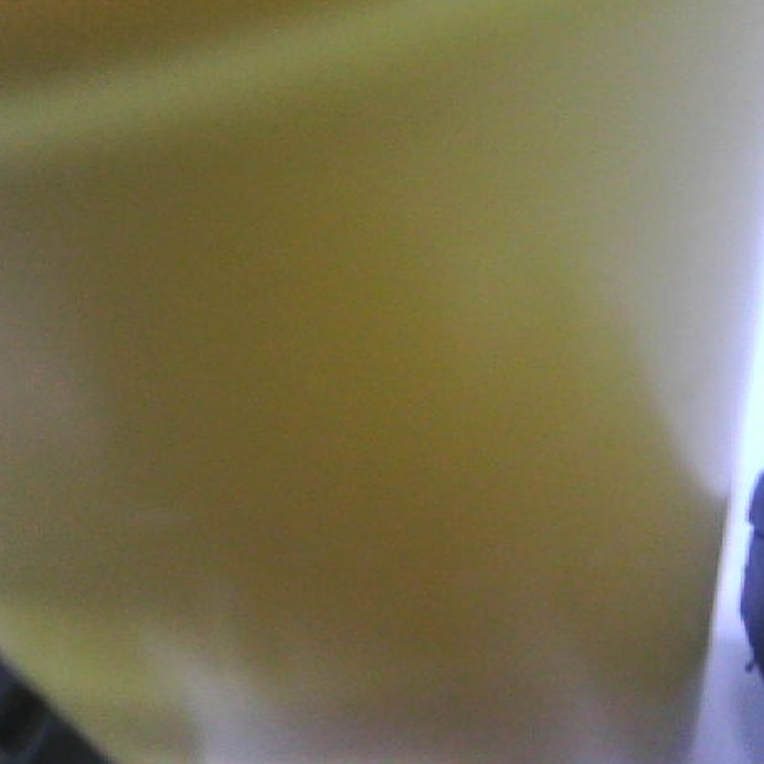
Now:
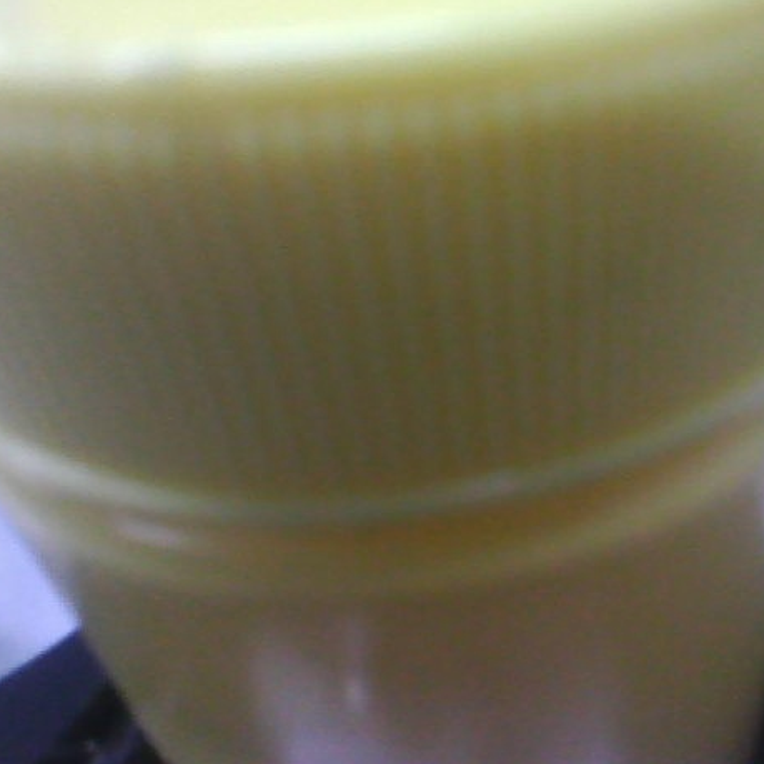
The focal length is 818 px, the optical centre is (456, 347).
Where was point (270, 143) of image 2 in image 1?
out of view
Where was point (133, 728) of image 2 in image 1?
on the gripper
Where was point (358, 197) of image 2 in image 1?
out of view
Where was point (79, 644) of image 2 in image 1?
on the gripper
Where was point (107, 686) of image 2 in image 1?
on the gripper
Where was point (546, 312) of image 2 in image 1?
out of view
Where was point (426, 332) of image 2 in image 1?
out of view
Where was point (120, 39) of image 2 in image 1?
out of view
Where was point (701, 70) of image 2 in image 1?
out of view
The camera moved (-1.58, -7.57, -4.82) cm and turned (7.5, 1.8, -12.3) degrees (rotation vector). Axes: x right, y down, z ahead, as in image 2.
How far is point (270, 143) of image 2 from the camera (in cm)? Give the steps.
In image 1: out of view, so can't triangulate
Estimated depth ≈ 10.1 cm
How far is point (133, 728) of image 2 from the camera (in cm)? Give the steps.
In image 1: it moves with the camera, so can't triangulate
Estimated depth ≈ 8.4 cm
